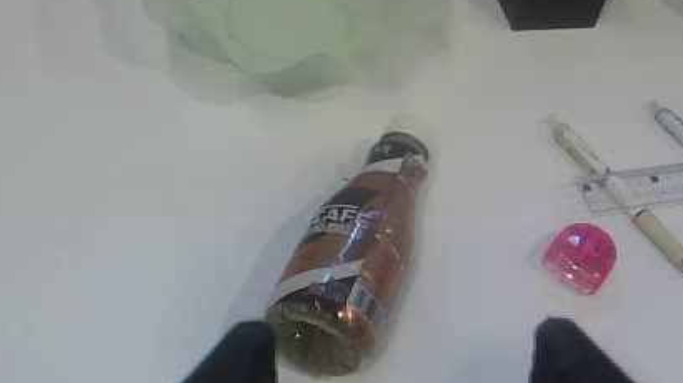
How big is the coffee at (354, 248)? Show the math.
Actual size ≈ 14.9 cm
Opposite edges: (307, 371), (400, 132)
Size in pixels = √((400 - 307)² + (371 - 132)²) = 256 px
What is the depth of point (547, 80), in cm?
59.9
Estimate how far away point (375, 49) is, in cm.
58.7
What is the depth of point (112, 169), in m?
0.49
